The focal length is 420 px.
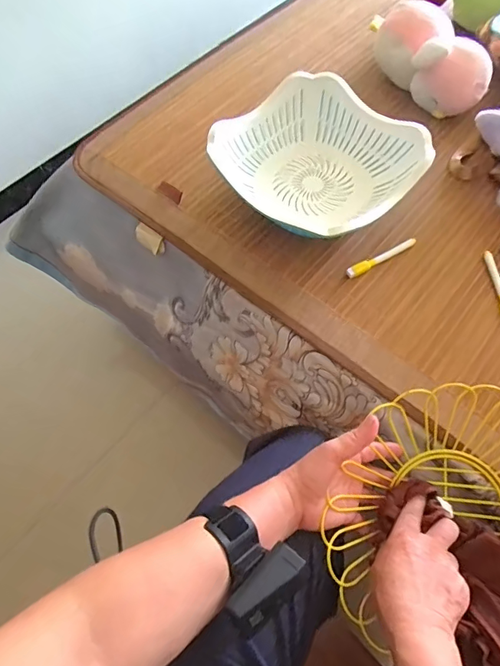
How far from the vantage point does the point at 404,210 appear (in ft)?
2.101

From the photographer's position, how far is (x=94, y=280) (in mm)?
777

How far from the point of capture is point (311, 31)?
0.882 meters

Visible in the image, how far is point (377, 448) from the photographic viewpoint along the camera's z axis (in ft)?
1.573

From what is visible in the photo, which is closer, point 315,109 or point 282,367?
point 282,367

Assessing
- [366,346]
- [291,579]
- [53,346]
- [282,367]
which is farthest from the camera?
[53,346]

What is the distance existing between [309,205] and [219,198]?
0.466 feet

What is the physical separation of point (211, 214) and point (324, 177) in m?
0.185

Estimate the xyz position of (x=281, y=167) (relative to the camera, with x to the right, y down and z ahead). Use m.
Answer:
(0.049, -0.259, 0.662)

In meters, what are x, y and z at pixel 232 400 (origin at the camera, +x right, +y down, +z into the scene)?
(-0.029, 0.110, 0.692)

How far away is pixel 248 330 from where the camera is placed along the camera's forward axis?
2.005 feet

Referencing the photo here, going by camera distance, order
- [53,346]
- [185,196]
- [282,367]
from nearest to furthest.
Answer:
[282,367] < [185,196] < [53,346]

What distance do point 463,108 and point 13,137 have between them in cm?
111.0

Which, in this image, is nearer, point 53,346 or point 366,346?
point 366,346

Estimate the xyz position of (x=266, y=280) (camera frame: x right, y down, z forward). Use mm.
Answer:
(23, -74, 590)

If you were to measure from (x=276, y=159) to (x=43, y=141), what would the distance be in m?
0.950

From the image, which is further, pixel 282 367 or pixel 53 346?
pixel 53 346

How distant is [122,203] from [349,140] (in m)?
0.372

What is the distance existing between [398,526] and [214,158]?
1.644ft

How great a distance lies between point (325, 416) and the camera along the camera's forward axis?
58.2cm

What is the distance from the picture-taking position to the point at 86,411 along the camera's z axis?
149.2cm

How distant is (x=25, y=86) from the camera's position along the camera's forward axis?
105.5 centimetres

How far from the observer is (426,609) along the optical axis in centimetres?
37.1
